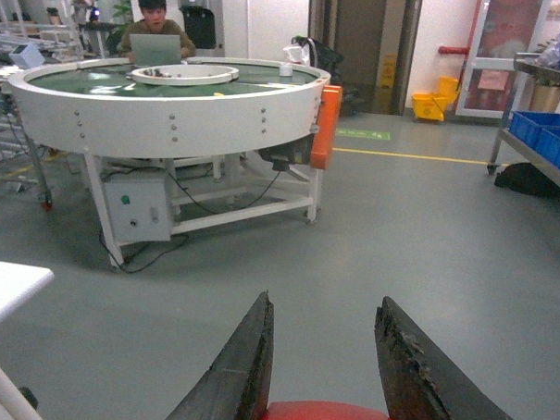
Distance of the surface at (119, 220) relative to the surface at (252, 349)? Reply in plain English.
I get 1.79 m.

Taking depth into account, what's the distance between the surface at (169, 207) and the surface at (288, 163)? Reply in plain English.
Best guess: 0.67 m.

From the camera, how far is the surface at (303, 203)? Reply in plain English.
Estimated at 2.24 m.

